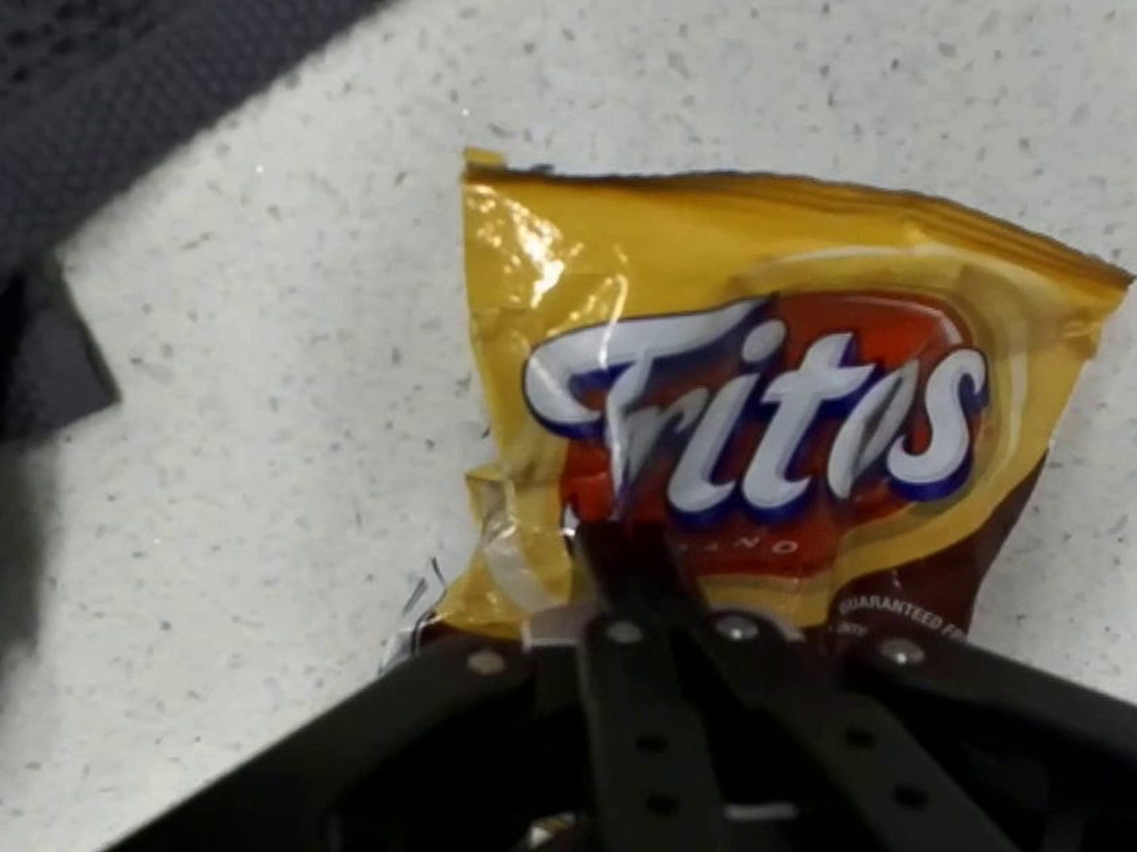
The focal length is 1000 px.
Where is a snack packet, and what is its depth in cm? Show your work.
Location: (782, 350)
Opposite edges: (488, 404), (1047, 443)
Size in pixels = √((1047 − 488)² + (443 − 404)²) = 560 px
Physical size ≈ 9.0 cm
Distance = focal length × physical size ÷ size in pixels = 1000 × 9.0 ÷ 560 = 16.1 cm
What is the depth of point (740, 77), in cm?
16.9
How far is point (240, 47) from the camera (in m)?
0.16
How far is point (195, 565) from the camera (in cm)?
19.8
